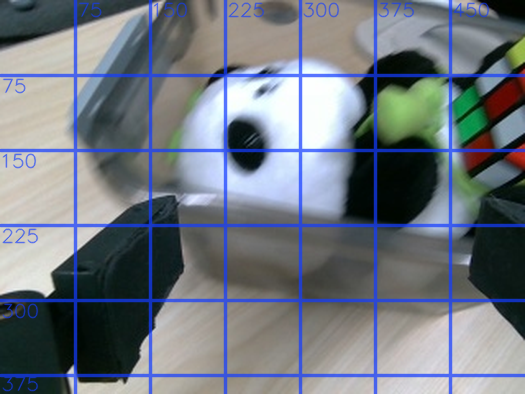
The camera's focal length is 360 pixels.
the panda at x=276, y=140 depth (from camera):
16.7 cm.
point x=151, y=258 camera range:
8.1 cm.
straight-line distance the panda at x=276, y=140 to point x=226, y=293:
11.9 cm.
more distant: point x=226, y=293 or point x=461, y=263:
Point x=226, y=293.
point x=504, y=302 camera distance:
7.7 cm.
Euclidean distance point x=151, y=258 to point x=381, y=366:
19.3 cm.
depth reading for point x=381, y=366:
21.7 cm.
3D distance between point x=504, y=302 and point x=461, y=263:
4.5 cm.
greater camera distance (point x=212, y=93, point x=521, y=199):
Point x=212, y=93.
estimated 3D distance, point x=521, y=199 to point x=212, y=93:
15.8 cm.
